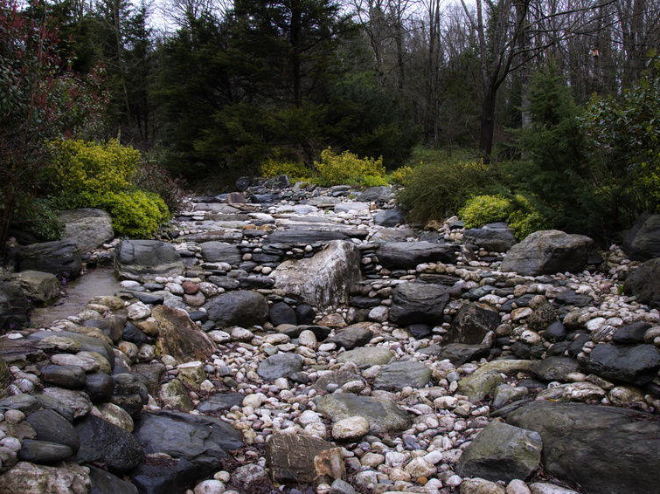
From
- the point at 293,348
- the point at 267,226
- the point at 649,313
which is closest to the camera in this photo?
the point at 649,313

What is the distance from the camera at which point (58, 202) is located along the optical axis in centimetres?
618

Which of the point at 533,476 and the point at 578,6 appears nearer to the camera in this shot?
the point at 533,476

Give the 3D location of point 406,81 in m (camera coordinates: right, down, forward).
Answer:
(3.84, -8.28, 22.81)

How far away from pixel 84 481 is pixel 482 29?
14.5 meters

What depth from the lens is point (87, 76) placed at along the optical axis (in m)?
6.70

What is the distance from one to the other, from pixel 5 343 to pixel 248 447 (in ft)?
5.78

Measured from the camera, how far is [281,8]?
13.9 meters

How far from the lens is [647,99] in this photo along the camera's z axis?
5.11m

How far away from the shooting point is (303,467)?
112 inches

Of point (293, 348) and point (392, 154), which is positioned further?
point (392, 154)

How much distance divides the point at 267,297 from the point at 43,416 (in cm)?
378

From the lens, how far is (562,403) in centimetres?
337

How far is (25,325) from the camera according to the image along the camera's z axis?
11.7 feet

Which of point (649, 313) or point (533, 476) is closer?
point (533, 476)

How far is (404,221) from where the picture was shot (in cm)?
861

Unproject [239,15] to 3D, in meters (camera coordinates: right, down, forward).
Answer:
(-2.94, -7.58, 14.91)

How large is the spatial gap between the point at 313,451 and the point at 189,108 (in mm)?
14399

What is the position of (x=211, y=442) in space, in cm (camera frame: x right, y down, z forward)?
(-79, 130, 303)

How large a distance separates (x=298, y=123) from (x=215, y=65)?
11.7 ft

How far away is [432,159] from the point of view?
11359 millimetres

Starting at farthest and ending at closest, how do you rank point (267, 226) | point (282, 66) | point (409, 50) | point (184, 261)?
point (409, 50) > point (282, 66) > point (267, 226) > point (184, 261)

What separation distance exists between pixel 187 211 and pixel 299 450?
6.83m
